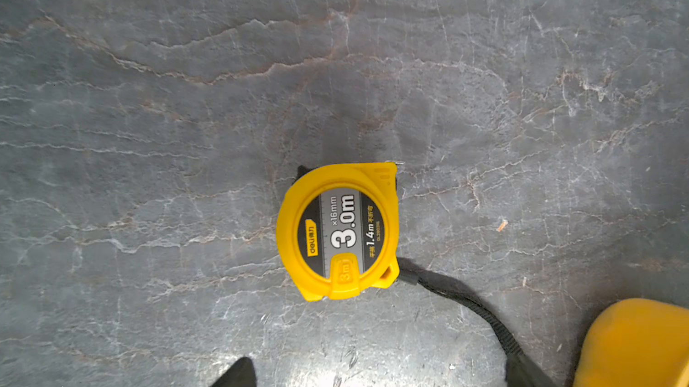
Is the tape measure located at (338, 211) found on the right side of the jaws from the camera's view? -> No.
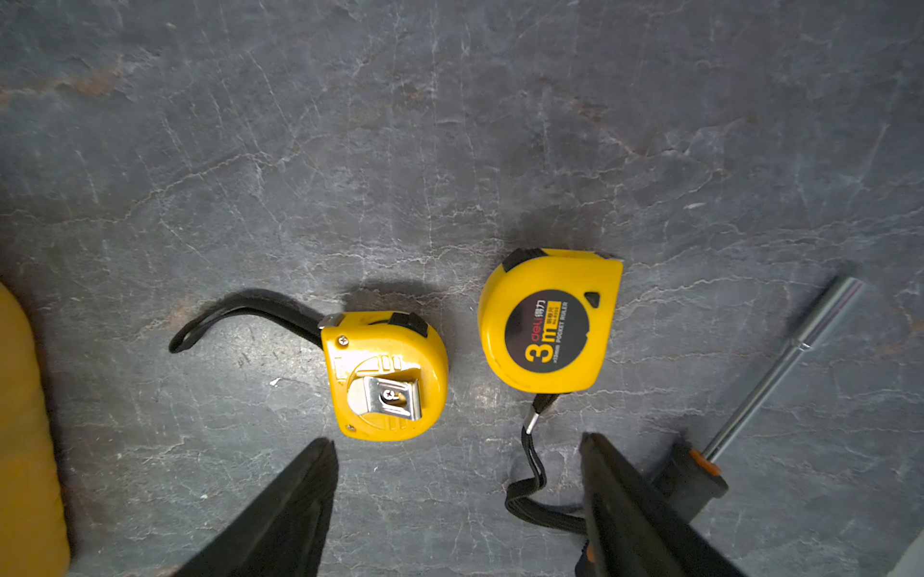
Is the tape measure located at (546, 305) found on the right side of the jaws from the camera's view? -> Yes.
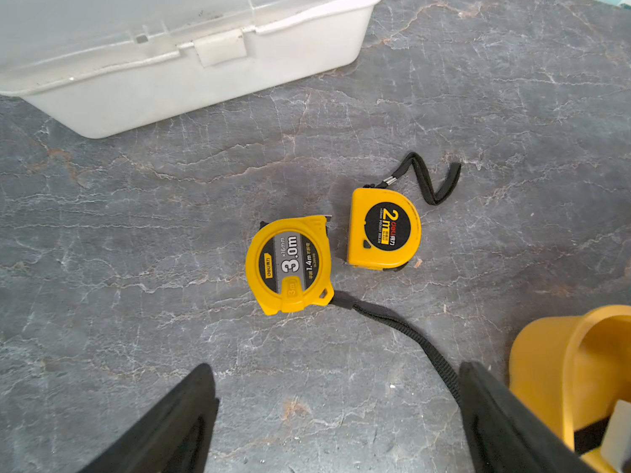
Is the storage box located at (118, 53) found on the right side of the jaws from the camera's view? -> No.
